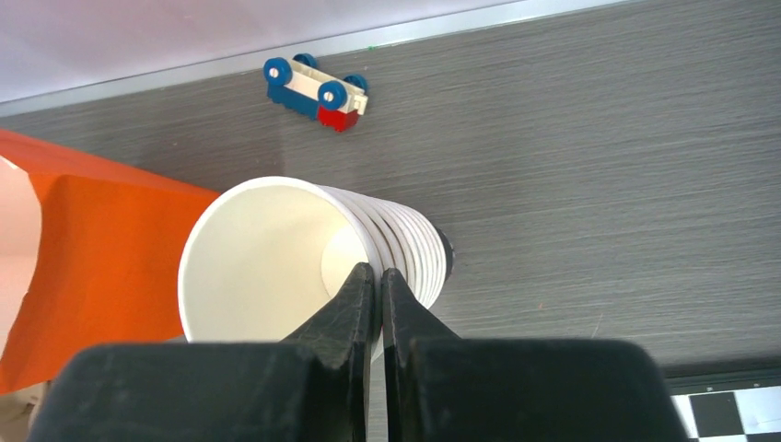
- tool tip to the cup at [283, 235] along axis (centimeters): 3.9
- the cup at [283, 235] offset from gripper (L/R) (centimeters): 4.7 to the left
